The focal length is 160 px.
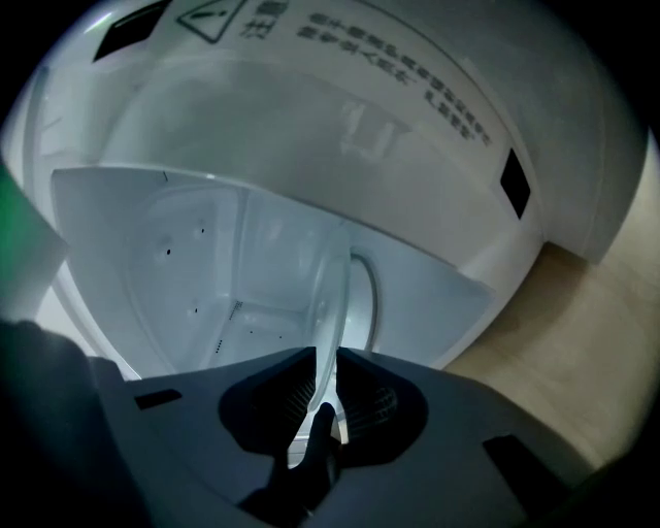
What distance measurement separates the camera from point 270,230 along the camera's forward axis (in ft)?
0.798

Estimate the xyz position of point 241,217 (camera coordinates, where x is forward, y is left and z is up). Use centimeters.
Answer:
(22.8, 13.9, 8.7)

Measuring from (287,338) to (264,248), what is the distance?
195mm

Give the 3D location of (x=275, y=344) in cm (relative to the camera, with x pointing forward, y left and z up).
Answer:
(29.4, 10.5, -15.2)

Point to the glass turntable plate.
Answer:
(331,295)

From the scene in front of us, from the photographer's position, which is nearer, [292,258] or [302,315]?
[292,258]

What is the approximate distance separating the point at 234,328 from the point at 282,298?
11.7cm

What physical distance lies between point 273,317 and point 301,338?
0.081 meters

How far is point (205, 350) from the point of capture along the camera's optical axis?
20.1 centimetres

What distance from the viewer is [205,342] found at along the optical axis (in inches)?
8.12

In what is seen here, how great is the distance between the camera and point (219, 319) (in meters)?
0.262

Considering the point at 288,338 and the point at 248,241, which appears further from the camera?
the point at 288,338

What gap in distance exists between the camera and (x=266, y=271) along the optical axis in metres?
0.283

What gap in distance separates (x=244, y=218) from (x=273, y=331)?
0.237 metres

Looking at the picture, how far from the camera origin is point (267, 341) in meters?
0.294

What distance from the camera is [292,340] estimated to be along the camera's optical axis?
31.3cm

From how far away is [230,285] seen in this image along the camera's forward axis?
0.942 feet
